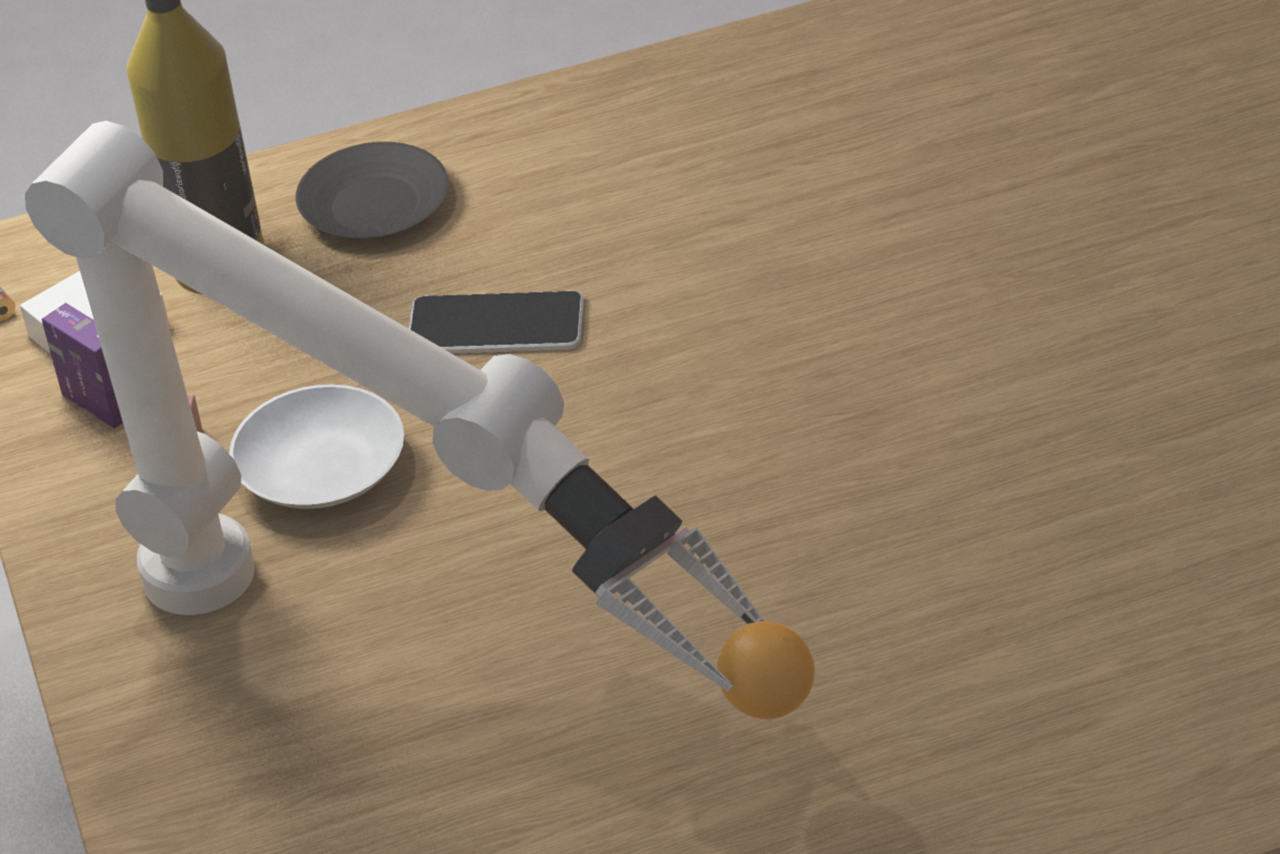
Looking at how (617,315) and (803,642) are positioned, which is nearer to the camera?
(803,642)

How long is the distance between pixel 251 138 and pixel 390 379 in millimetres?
1870

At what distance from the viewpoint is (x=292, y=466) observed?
273.7cm

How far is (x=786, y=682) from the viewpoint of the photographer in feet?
7.631

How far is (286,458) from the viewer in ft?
9.006

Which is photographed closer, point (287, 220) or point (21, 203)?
point (287, 220)

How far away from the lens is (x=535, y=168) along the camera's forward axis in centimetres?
302.4

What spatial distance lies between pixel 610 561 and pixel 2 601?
1.430 metres

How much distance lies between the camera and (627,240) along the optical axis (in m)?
2.933

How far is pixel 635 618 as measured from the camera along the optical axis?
7.640 feet

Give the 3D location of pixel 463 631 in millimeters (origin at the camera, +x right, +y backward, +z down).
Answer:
(-143, -2582, 166)

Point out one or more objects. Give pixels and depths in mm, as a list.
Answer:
- bowl (317, 445): 2754 mm
- box (81, 363): 2767 mm

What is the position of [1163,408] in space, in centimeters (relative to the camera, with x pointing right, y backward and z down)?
(44.7, -271.1, -1.6)

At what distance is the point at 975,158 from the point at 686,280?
0.313 metres

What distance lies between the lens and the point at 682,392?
9.100 ft

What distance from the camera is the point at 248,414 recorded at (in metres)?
2.797

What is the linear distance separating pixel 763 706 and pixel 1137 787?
0.994 ft
